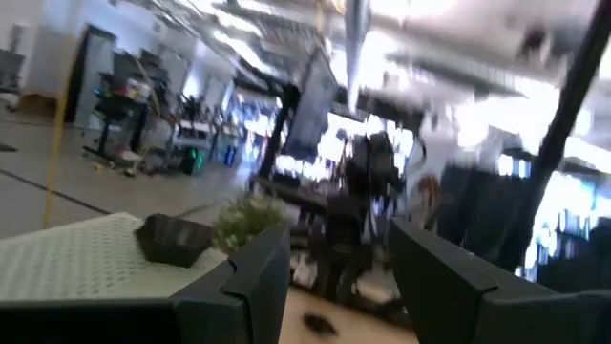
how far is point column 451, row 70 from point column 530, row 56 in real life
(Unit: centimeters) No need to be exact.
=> 75 centimeters
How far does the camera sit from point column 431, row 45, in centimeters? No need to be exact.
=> 339 centimeters
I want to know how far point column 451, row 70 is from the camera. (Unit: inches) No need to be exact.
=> 139 inches
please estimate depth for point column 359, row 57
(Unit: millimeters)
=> 3676 millimeters
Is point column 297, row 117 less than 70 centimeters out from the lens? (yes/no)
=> No
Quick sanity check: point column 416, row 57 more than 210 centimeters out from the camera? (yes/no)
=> Yes
